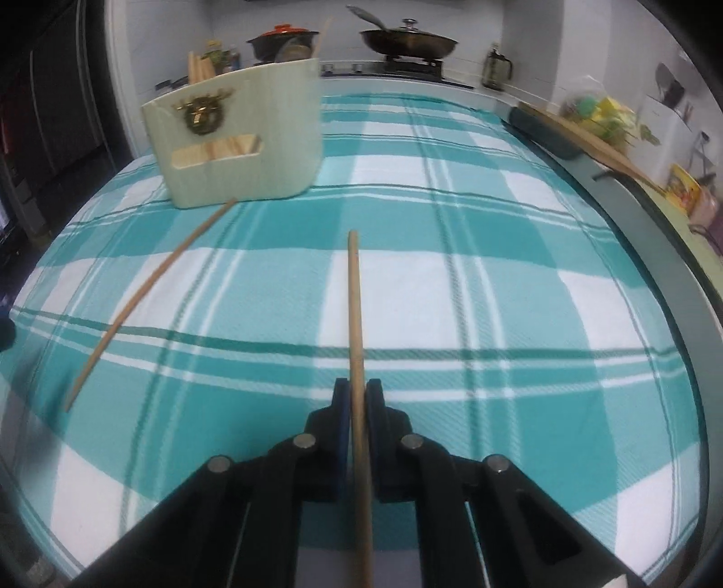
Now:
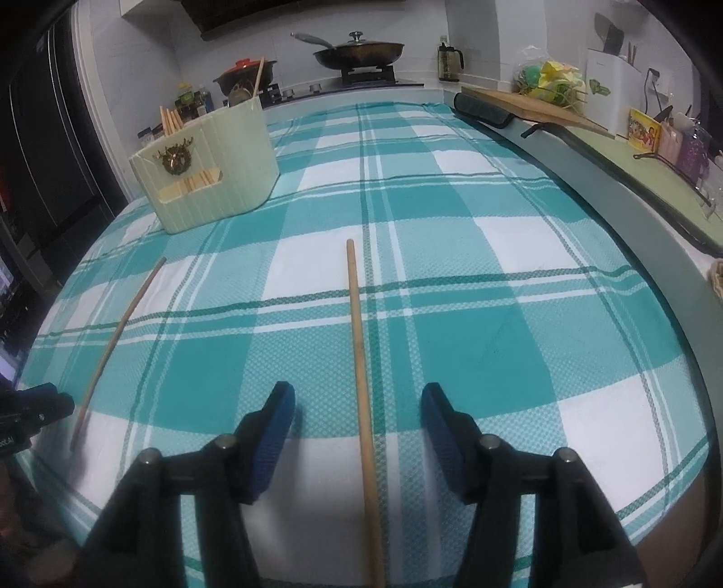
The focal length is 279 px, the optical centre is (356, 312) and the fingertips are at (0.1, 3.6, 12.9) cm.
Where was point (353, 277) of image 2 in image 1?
[445, 333]
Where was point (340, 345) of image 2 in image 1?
[437, 433]
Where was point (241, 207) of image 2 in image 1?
[277, 191]
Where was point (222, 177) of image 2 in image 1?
[258, 148]
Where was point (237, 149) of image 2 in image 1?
[288, 116]
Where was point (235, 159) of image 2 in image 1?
[282, 127]
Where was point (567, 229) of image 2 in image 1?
[632, 299]
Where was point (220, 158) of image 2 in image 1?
[263, 122]
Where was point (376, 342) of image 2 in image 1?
[477, 432]
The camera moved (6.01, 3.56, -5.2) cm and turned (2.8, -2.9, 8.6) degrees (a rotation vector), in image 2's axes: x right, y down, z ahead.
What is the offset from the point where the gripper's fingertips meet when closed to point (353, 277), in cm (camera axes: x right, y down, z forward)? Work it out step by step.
Same point in image 1: (445, 333)
Lens distortion: small
Corrected for the turn = (445, 333) rotated by (-2.8, 2.9, -8.6) degrees = (464, 332)
Shift in x = 464 − 353 = 111 px
Pixels from centre = 464 − 356 = 108 px
Depth = (focal length × move right − pixels from centre × move ahead) / shift = (279 × 6.01 − 108 × (-5.2)) / 111 = (1676.79 − (-561.6)) / 111 = 2238.39 / 111 = 20.2 cm
Right of the camera = (x − centre x) × depth / focal length = (353 − 356) × 20.2 / 279 = -0.2 cm
Down from the camera = (y − centre y) × depth / focal length = (277 − 312) × 20.2 / 279 = -2.5 cm
Offset = (right, down, depth) − fingertips = (-0.2, -2.5, 20.2) − (0.1, 3.6, 12.9) = (-0.3, -6.1, 7.3) cm
Between the fingers? no
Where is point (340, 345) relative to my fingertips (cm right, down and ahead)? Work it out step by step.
Same point in image 1: (437, 433)
Lens distortion: noticeable, but triangulation still works here
Corrected for the turn = (437, 433) rotated by (-2.8, 2.9, -8.6) degrees = (474, 437)
Shift in x = 474 − 340 = 134 px
Pixels from centre = 474 − 356 = 118 px
Depth = (focal length × move right − pixels from centre × move ahead) / shift = (279 × 6.01 − 118 × (-5.2)) / 134 = (1676.79 − (-613.6)) / 134 = 2290.39 / 134 = 17.1 cm
Right of the camera = (x − centre x) × depth / focal length = (340 − 356) × 17.1 / 279 = -1.0 cm
Down from the camera = (y − centre y) × depth / focal length = (345 − 312) × 17.1 / 279 = 2.0 cm
Offset = (right, down, depth) − fingertips = (-1.0, 2.0, 17.1) − (0.1, 3.6, 12.9) = (-1.1, -1.6, 4.2) cm
Between the fingers? no
